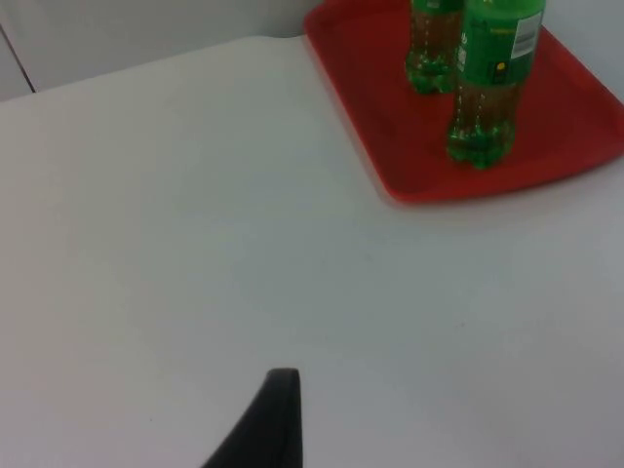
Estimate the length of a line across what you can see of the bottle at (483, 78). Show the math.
Real size ≈ 5.4 cm
Edges: (458, 74), (523, 86)
Size in pixels = sqrt((523 - 458)^2 + (86 - 74)^2) = 66 px
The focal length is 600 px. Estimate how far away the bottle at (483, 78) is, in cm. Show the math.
Depth = focal length * real size / size in pixels = 600 * 5.4 / 66 = 49.1 cm
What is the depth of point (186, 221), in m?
0.552
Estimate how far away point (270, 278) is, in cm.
50.3
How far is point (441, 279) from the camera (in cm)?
49.1
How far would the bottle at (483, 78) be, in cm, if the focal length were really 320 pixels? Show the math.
Depth = focal length * real size / size in pixels = 320 * 5.4 / 66 = 26.2 cm
